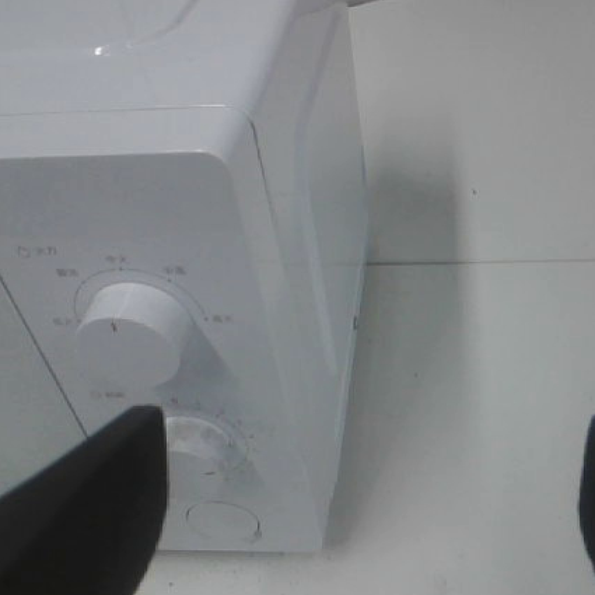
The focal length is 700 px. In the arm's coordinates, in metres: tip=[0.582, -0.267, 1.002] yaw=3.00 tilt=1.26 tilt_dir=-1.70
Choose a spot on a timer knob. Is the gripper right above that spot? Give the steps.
Timer knob: pixel (135, 329)
Going straight down, the gripper lands: below the image
Gap right in the image ≈ -0.082 m
Gap up in the image ≈ 0.100 m
Image right, in the arm's axes = (cos(yaw), sin(yaw)) = (cos(3.00), sin(3.00)) = (-0.990, 0.141)
Image up, in the arm's axes = (-sin(yaw), cos(yaw)) = (-0.141, -0.990)
Move = gap right * image right + gap up * image up = -0.082 * (-0.990, 0.141) + 0.100 * (-0.141, -0.990) = (0.067, -0.111) m
Goal = tip + move = (0.582, -0.267) + (0.067, -0.111) = (0.649, -0.378) m
Distance to move = sqrt(0.067^2 + (-0.111)^2) = 0.130 m
Lined up (within 0.02 m)? 0.130 >= 0.02, so no
